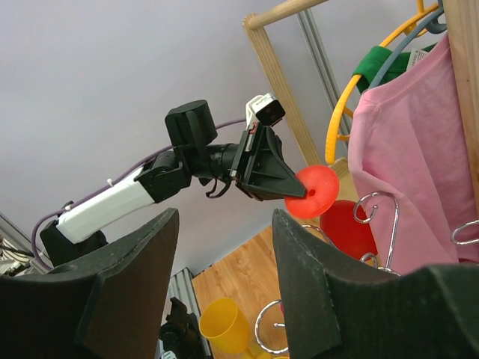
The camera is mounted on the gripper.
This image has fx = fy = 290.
the pink garment at (408, 153) left/right from fingers:
21.9 centimeters to the right
required lateral move for the disc at (319, 179):
right
the pink garment at (408, 153) depth:
35.9 centimeters
the disc at (319, 179) forward distance from tips along the tool axis:
15.8 centimeters
